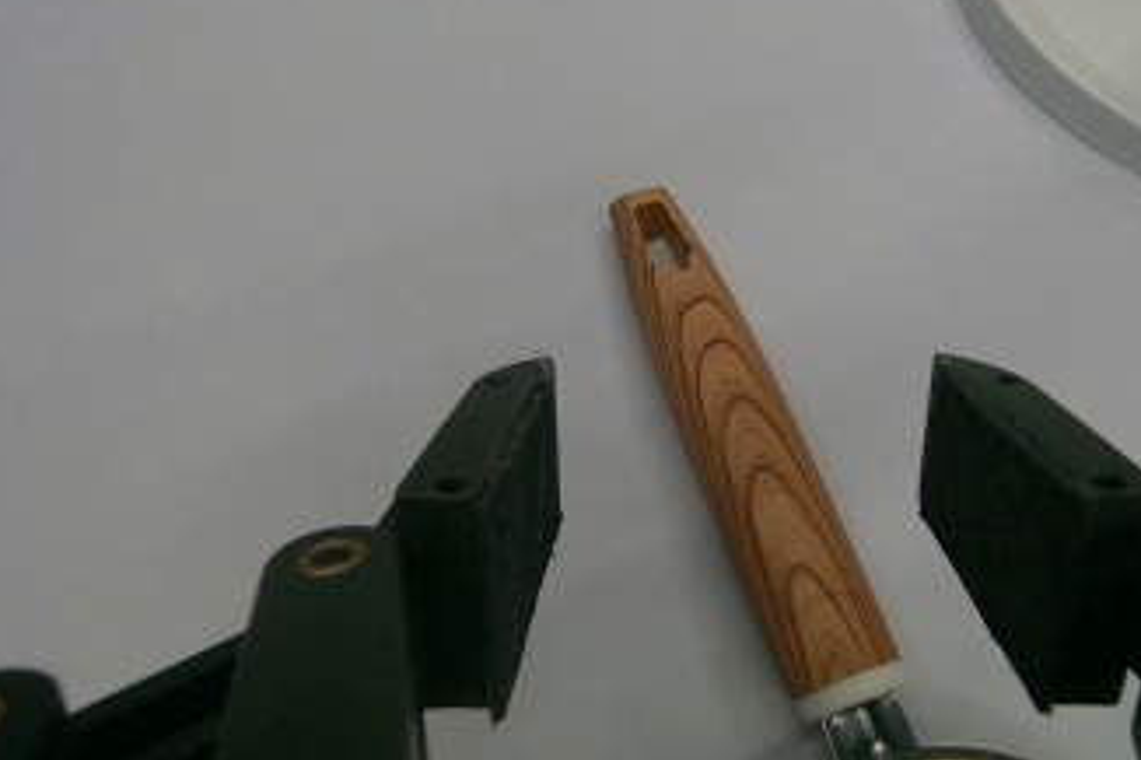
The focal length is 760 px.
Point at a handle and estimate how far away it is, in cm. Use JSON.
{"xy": [803, 572], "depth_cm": 13.5}
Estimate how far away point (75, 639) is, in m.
0.145
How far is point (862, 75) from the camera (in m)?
0.215
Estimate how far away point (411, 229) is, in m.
0.190
